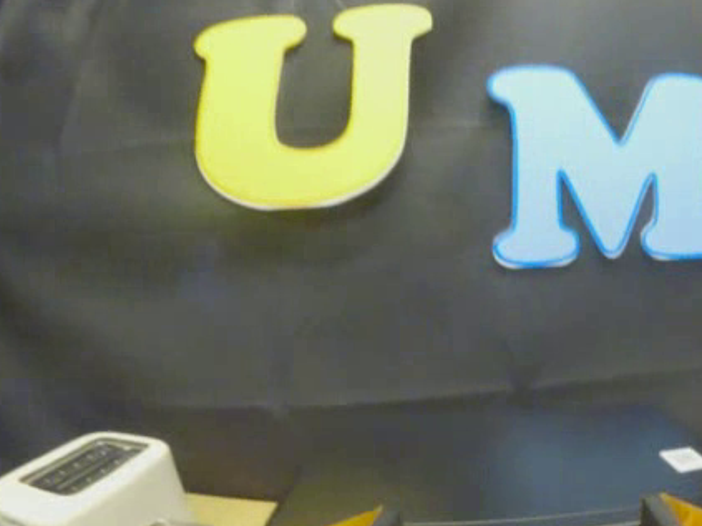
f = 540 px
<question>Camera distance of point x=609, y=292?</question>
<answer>70.2 centimeters.</answer>
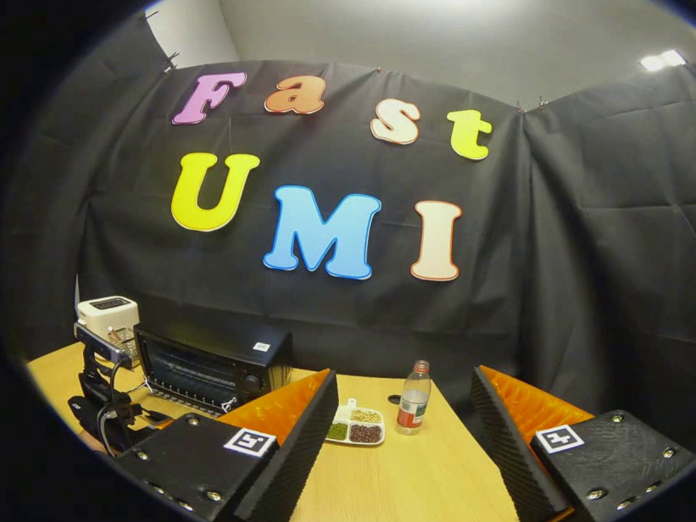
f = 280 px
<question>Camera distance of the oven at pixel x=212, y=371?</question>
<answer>56.3 centimeters.</answer>
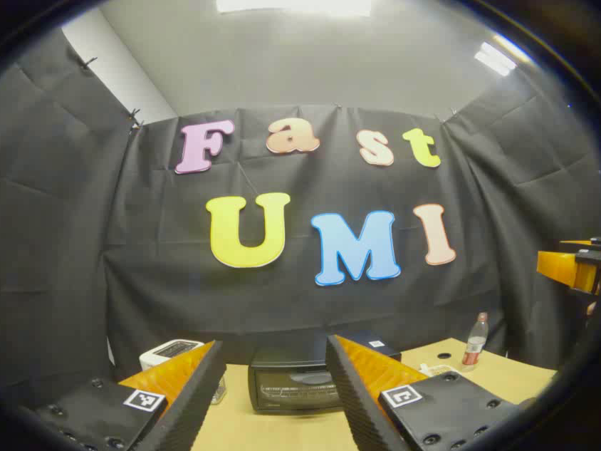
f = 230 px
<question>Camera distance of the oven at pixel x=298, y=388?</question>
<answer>40.9 centimeters.</answer>
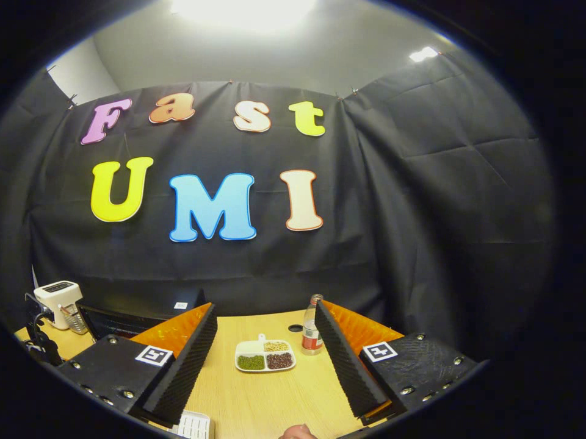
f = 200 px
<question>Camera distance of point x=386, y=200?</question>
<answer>80.1 centimeters.</answer>
